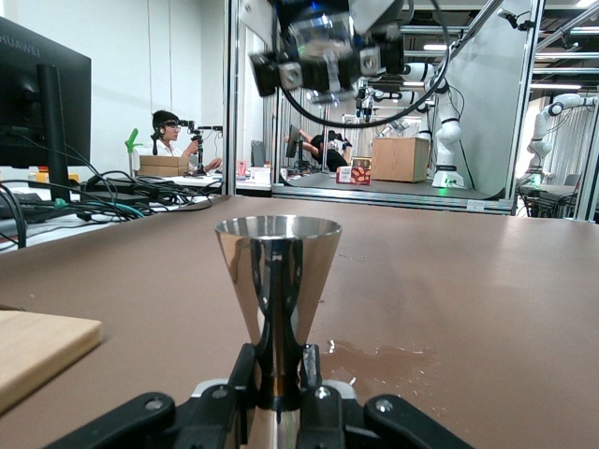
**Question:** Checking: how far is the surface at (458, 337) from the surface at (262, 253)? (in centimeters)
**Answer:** 28.8 cm.

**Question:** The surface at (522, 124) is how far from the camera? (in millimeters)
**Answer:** 1678 mm.

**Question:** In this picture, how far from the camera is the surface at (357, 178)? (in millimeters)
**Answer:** 2374 mm.

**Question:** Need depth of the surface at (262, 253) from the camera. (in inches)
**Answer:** 4.1 in.

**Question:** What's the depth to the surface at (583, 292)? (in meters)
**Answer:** 0.468 m.

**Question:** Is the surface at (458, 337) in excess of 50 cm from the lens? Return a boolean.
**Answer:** False

